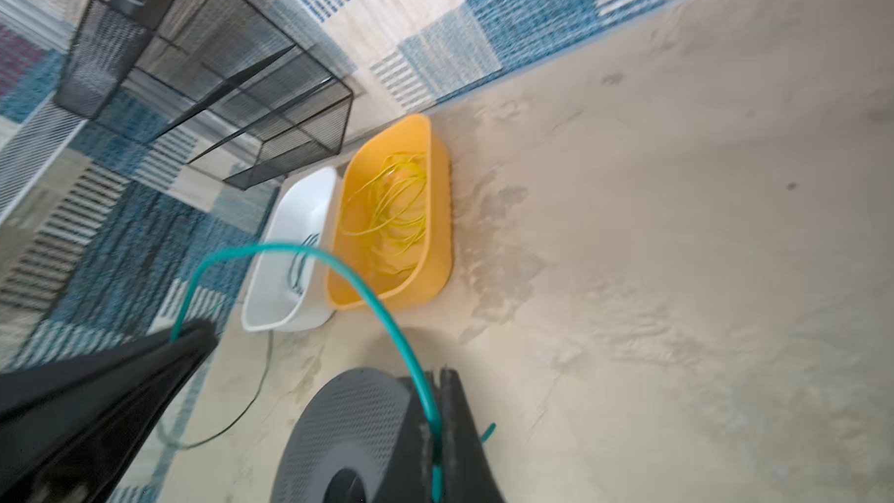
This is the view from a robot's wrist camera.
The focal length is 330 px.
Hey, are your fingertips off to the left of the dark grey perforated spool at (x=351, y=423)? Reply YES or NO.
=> NO
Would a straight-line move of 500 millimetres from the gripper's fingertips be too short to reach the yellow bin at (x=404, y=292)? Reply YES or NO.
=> NO
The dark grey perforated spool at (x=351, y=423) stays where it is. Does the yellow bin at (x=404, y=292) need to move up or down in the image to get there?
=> down
